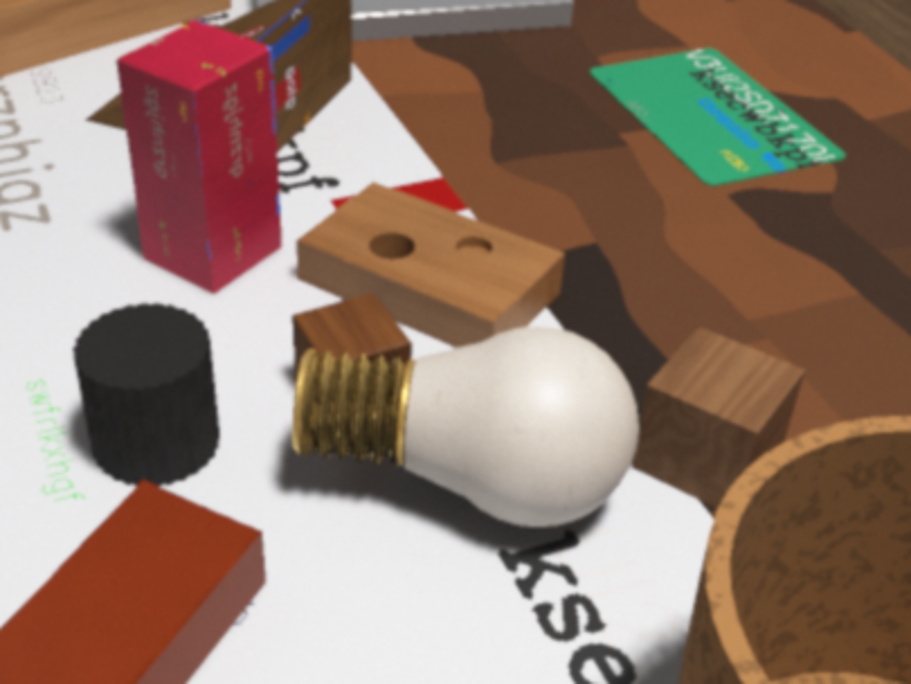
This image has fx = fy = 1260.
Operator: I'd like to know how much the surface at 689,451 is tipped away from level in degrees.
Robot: around 90 deg
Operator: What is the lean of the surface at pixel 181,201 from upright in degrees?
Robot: around 0 deg
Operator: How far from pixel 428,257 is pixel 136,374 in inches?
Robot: around 4.0 inches
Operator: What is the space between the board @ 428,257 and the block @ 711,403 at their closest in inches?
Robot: around 1.9 inches
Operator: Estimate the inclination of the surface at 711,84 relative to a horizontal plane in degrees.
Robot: around 0 deg
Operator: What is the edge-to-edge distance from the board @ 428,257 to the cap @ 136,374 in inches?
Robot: around 2.3 inches
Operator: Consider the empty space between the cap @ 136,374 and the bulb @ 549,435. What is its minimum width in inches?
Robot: around 0.9 inches
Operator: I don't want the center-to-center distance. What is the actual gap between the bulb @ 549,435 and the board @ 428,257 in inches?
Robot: around 1.1 inches
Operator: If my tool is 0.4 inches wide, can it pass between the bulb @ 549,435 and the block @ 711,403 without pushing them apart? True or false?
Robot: false
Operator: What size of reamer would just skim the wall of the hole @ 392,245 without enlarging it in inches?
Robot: around 0.5 inches
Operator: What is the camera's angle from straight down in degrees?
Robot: around 51 deg
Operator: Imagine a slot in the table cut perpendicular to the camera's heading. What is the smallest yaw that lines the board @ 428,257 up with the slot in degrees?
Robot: around 32 deg
